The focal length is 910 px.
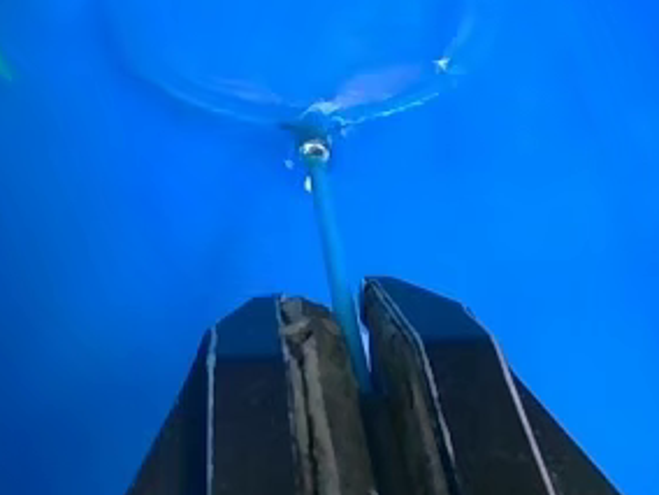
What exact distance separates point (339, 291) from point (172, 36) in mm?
67

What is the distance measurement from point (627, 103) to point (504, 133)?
0.03 meters

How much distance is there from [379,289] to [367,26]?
0.10 metres

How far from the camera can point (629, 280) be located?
0.572 feet

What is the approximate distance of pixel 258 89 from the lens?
0.526 ft

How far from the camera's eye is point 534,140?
0.18m

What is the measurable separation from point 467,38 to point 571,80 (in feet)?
0.08

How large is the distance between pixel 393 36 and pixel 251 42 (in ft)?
0.09

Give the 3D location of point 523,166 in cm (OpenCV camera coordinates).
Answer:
(3.6, -1.5, 17.5)

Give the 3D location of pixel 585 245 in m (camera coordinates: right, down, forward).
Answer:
(0.048, -0.001, 0.174)

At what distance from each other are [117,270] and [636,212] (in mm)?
100

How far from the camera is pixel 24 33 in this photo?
154 millimetres

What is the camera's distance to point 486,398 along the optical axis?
0.07 meters

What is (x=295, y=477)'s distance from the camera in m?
0.06

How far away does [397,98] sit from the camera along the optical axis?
16.9 centimetres

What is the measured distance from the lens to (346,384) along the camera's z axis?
7.5 cm

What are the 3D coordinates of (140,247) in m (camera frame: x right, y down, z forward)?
(-0.031, 0.000, 0.146)

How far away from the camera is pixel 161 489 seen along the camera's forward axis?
0.06 metres
